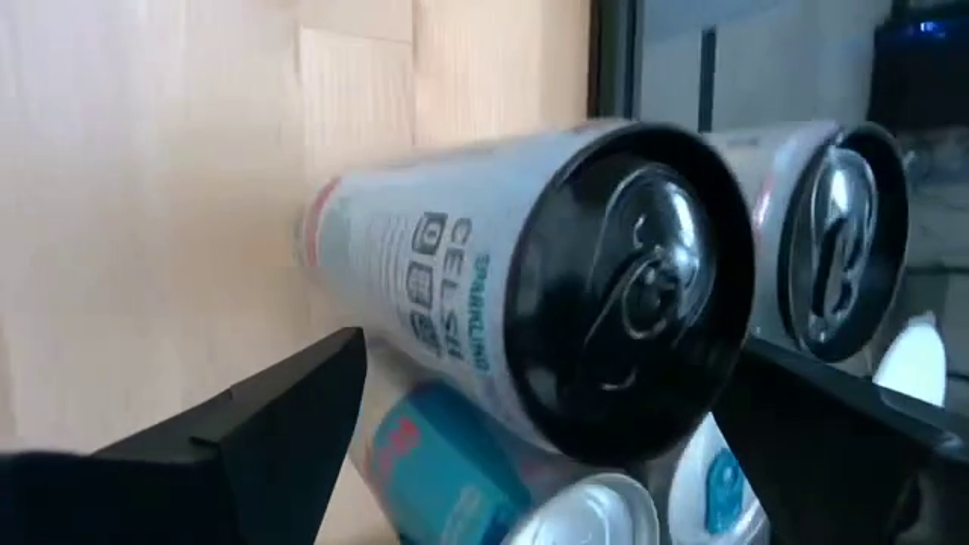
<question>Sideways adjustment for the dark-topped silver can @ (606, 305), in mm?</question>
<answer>14 mm to the right</answer>
